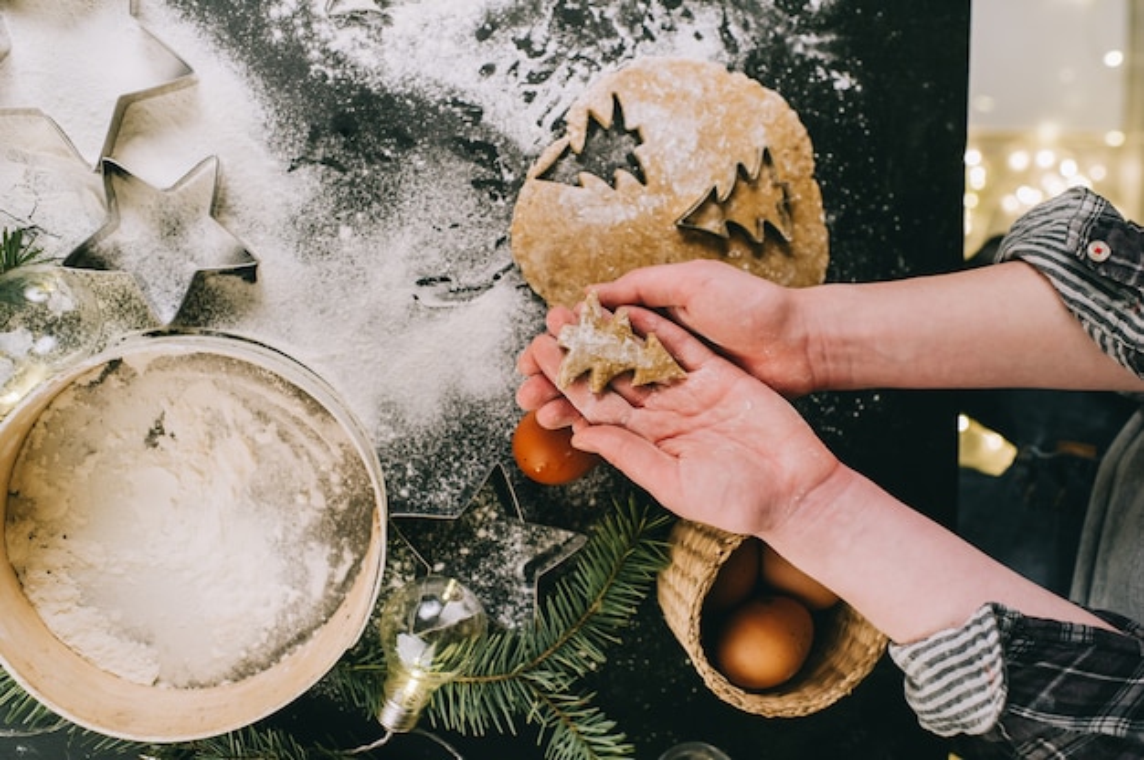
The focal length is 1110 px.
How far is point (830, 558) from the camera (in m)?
0.61
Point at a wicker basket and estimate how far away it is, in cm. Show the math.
Position in the image: (823, 662)
Opposite edges: (664, 569), (852, 689)
Size in pixels = √((852 − 664)² + (689 − 569)²) = 223 px
Real size ≈ 12.9 cm
Depth = focal length × real size ÷ size in pixels = 1110 × 12.9 ÷ 223 = 64.2 cm
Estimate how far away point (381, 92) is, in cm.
71.3
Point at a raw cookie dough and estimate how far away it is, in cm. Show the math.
Position in the image: (673, 183)
Opposite edges: (516, 205), (812, 161)
Size in pixels = √((812 − 516)² + (205 − 161)²) = 299 px
Real size ≈ 19.0 cm
Depth = focal length × real size ÷ size in pixels = 1110 × 19.0 ÷ 299 = 70.5 cm
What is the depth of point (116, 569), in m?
0.65
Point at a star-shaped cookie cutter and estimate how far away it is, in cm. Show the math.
Position in the image: (492, 548)
Opposite edges: (391, 517), (550, 570)
Size in pixels = √((550 − 391)² + (570 − 517)²) = 168 px
Real size ≈ 10.9 cm
Depth = focal length × real size ÷ size in pixels = 1110 × 10.9 ÷ 168 = 72.0 cm
